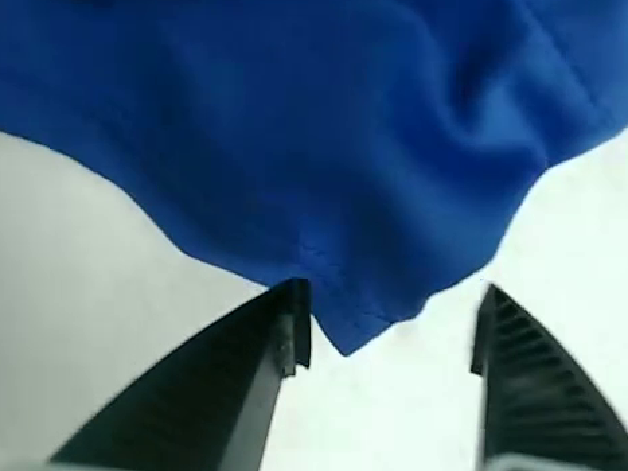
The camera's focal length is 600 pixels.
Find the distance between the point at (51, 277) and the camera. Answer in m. 0.15 meters, roughly.
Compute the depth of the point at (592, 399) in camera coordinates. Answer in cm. The depth is 9 centimeters.
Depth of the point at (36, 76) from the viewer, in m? Around 0.13 meters.
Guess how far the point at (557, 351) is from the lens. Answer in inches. 4 inches.
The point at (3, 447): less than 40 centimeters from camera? Yes
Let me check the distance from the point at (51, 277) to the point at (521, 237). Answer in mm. About 110 millimeters, straight-line.
